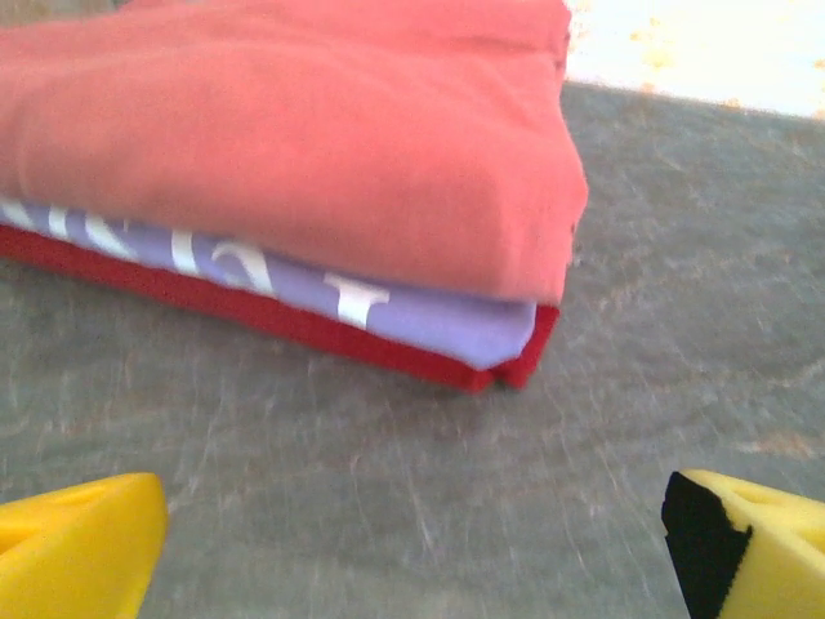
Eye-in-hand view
The dark red t-shirt located at 322,333 or the lilac t-shirt located at 437,323 — which is the hand nearer to? The lilac t-shirt.
what in-plane offset gets the end effector aligned with the soft folded salmon-pink t-shirt located at 297,142 in the wrist cam view Left by 3.6 cm, up by 5.1 cm.
If I'm looking through this camera, how far away is the soft folded salmon-pink t-shirt located at 297,142? 15.5 cm.
